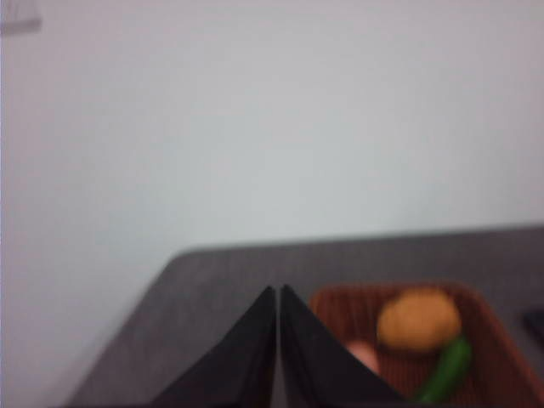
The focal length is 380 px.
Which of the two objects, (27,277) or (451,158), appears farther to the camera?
(27,277)

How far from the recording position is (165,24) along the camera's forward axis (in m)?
0.666

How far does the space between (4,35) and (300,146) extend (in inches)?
21.87

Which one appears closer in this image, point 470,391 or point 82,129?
point 470,391

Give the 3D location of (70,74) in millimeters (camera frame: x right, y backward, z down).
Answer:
(-370, -692, -232)

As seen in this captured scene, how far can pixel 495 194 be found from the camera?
0.743 m

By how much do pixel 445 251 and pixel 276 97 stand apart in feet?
1.348

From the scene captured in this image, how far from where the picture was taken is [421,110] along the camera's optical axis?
69.9 centimetres

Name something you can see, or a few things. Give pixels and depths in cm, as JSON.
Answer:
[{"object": "green vegetable", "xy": [445, 369], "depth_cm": 37.3}, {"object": "basket", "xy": [501, 357], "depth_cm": 36.0}]

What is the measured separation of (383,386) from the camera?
7.2 cm

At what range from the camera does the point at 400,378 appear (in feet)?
1.339

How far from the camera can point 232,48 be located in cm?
67.6

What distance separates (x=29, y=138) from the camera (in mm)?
726

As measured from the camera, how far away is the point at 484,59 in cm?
67.2

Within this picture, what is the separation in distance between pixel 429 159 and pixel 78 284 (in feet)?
2.474

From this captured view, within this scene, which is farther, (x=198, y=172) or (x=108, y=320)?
(x=108, y=320)

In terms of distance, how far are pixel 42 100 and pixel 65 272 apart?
348 mm

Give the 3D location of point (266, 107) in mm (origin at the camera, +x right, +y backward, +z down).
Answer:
(-22, -704, -177)
